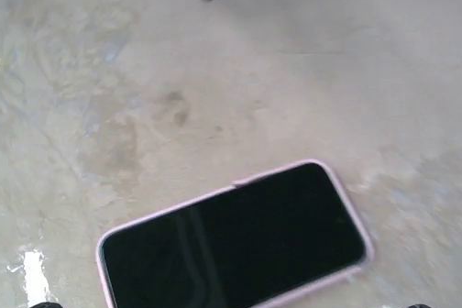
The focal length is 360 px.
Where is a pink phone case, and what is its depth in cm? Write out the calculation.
Location: (332, 278)
Edge pixels: (106, 301), (353, 207)
Size in pixels = sqrt((353 - 106)^2 + (301 - 207)^2) = 264 px
Actual size: about 15.5 cm
Depth = focal length * actual size / size in pixels = 360 * 15.5 / 264 = 21.1 cm
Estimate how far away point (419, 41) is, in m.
0.279
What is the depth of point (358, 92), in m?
0.261
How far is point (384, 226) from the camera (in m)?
0.223
